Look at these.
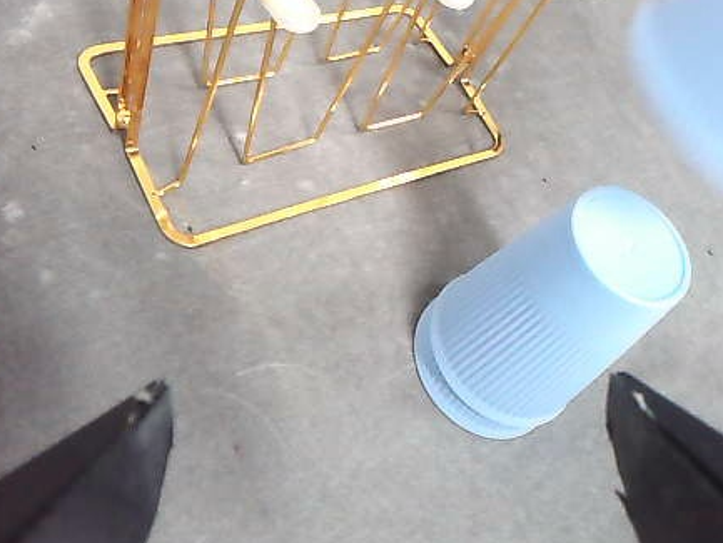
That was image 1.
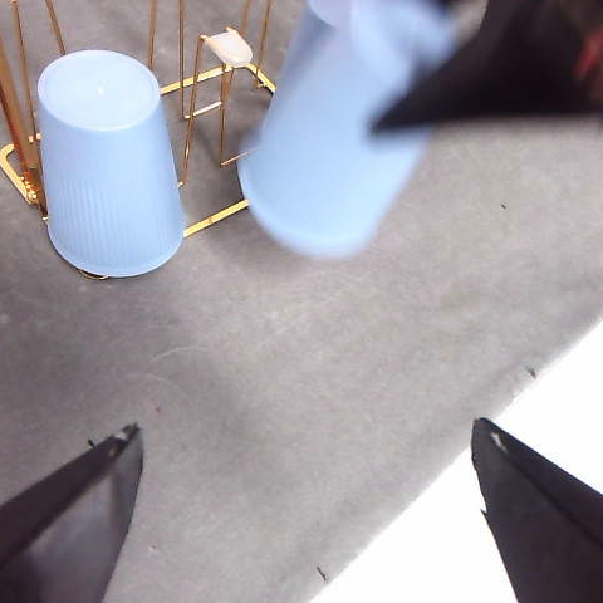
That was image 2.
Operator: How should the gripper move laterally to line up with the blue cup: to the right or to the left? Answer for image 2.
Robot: Left
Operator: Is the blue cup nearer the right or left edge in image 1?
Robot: Right
